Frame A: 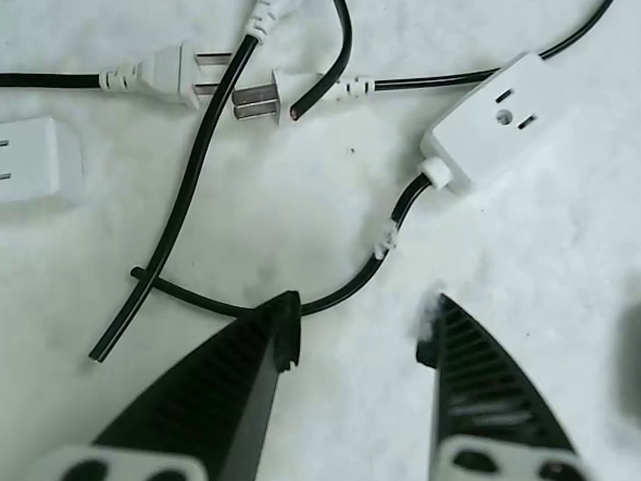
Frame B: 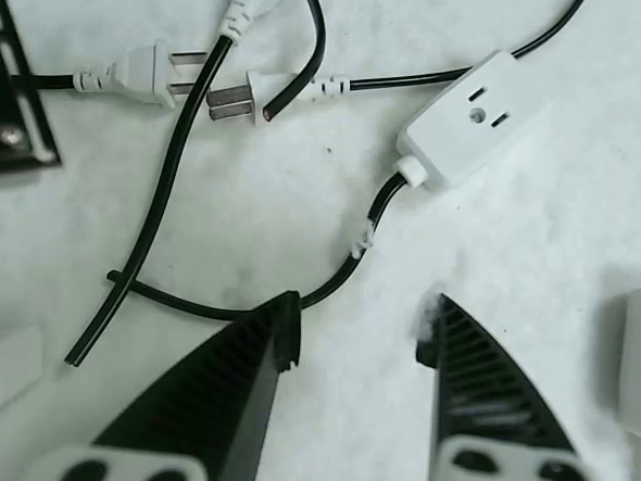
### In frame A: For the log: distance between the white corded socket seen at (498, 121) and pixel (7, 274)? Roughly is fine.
About 7in apart.

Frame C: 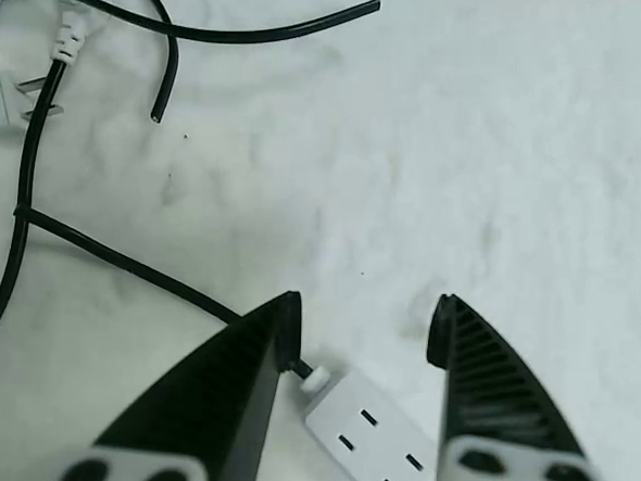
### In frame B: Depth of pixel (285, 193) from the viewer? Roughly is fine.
7in, roughly.

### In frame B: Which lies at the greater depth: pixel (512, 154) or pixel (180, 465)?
I'd go with pixel (512, 154).

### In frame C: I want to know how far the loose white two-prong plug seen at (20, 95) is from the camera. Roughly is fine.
Maybe 8in.

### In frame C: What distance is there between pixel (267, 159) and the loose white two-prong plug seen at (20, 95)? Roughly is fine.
Close to 4in.

